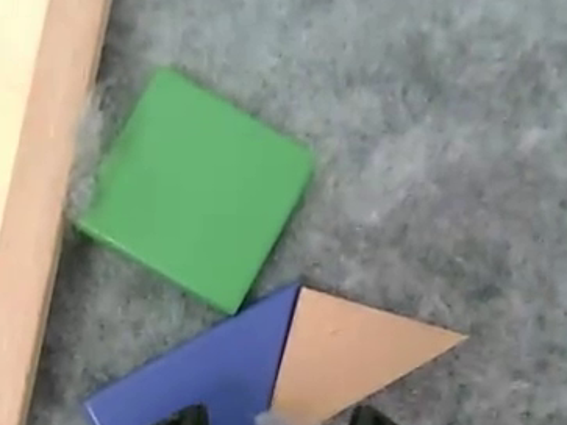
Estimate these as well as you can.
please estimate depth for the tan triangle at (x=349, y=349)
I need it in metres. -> 0.139 metres from the camera.
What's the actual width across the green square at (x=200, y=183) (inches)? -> Just about 1.4 inches.
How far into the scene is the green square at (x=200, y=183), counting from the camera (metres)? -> Close to 0.137 metres.
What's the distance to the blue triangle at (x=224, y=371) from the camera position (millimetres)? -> Approximately 135 millimetres.
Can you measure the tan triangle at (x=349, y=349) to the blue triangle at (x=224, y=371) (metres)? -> I get 0.025 metres.
